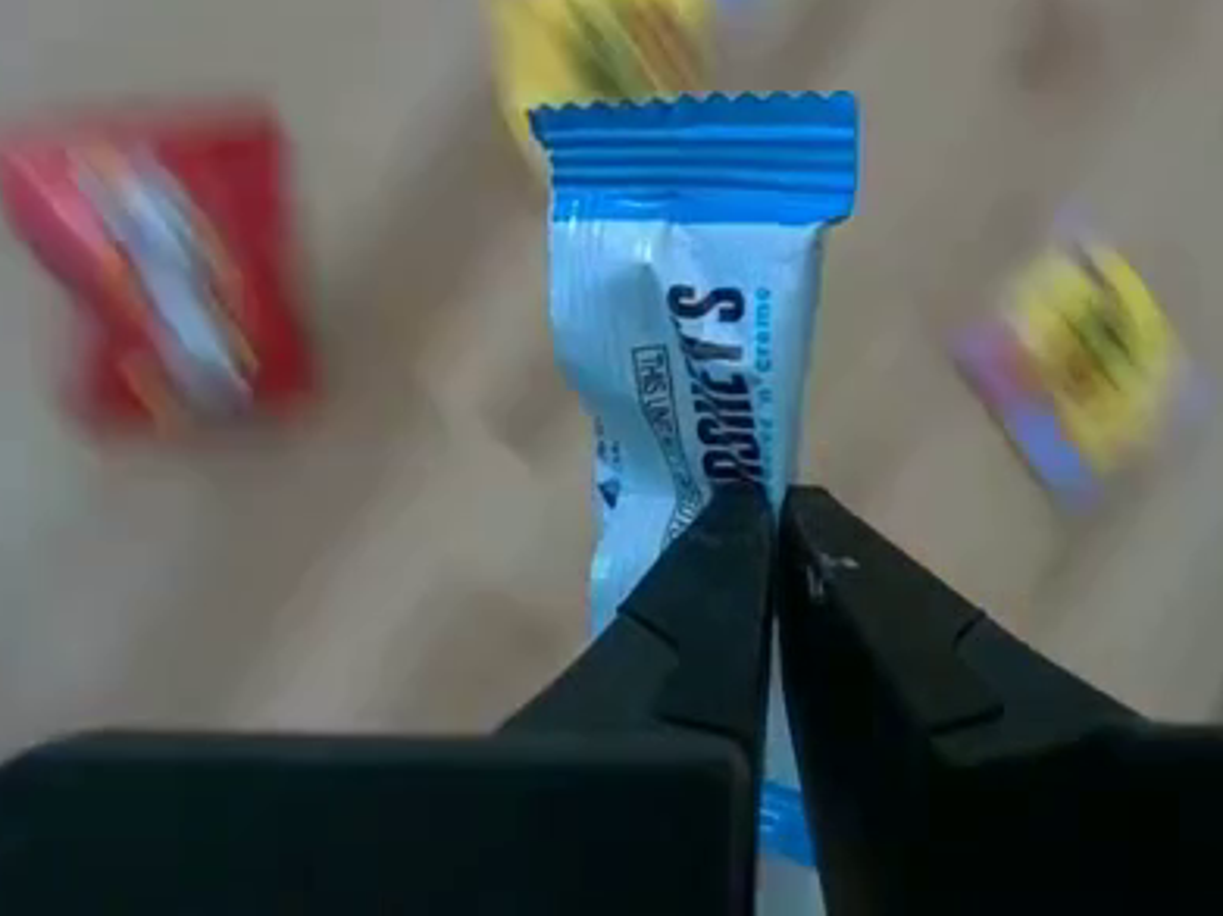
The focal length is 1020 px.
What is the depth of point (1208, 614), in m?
0.417
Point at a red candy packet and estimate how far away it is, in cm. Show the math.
Location: (139, 186)
Opposite edges: (131, 107), (171, 427)
Size in the image = √((171 - 131)² + (427 - 107)²) = 322 px
Physical size ≈ 8.4 cm
Distance from the camera = focal length × physical size / size in the image = 1020 × 8.4 / 322 = 26.6 cm
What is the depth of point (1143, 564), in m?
0.402
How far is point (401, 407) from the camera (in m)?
0.295
